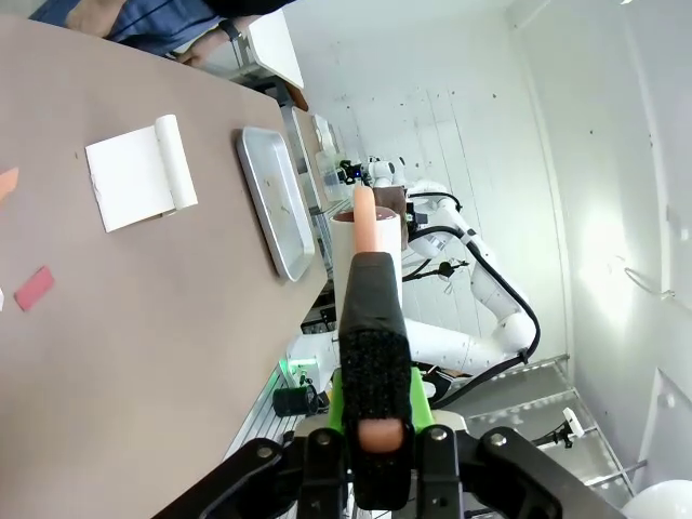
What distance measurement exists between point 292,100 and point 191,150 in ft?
9.977

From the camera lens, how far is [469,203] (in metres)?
3.627

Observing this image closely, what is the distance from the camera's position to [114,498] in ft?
0.933

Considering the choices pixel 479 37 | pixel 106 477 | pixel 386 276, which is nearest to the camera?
pixel 386 276

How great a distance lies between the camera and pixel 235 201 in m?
0.725

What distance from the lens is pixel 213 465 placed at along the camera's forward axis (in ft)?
1.514

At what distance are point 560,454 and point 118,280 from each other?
3.557 meters

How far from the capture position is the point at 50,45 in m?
0.298

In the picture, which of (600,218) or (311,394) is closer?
(311,394)

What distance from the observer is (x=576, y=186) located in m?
2.971

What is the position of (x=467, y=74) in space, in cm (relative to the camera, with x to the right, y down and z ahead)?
(114.5, -180.6, 328.0)

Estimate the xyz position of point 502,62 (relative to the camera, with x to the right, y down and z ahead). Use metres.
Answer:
(1.494, -1.948, 3.206)

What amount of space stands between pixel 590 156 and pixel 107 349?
3.270 metres

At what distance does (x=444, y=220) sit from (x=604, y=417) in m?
3.226

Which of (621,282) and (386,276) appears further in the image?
(621,282)

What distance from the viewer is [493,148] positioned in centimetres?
344.8

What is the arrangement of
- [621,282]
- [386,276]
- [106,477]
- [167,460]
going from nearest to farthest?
[386,276]
[106,477]
[167,460]
[621,282]

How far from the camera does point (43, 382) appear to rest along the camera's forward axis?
0.840 feet

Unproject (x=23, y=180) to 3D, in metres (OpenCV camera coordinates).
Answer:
(-0.299, -0.080, 0.270)

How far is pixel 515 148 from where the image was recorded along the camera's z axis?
3.415 meters

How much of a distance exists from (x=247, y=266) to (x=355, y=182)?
5.371 feet

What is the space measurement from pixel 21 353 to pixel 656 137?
8.840 ft

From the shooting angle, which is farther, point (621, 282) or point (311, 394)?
point (621, 282)
